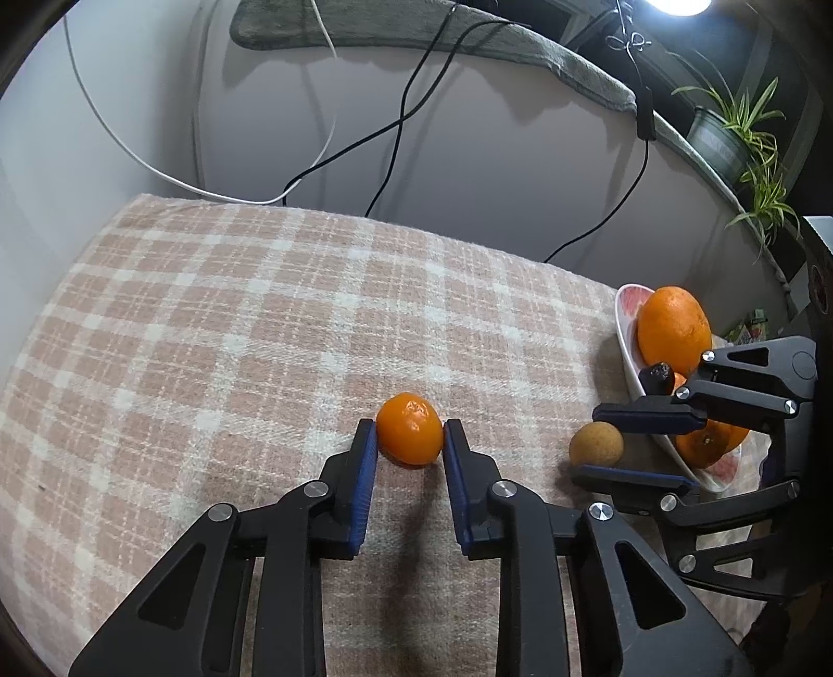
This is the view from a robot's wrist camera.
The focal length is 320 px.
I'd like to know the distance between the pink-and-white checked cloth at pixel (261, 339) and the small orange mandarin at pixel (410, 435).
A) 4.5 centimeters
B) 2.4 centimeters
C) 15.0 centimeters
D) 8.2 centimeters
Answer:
D
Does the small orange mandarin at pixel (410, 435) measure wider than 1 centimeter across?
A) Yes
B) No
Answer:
A
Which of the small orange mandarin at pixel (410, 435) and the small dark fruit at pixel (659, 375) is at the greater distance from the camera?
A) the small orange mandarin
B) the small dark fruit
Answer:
B
